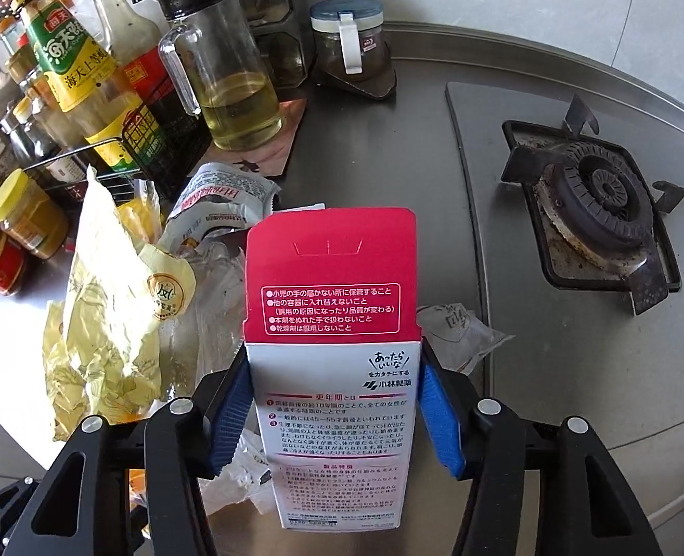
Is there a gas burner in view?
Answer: Yes, there's a gas burner on the right side.
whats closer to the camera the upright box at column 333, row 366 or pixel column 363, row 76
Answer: The upright box at column 333, row 366
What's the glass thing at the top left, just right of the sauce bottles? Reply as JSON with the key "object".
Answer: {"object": "glass jug of yellow liquid"}
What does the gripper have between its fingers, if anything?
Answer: It's holding a red and white carton with Japanese text on it.
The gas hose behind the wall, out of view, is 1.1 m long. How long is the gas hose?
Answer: The gas hose is 1.1 m long.
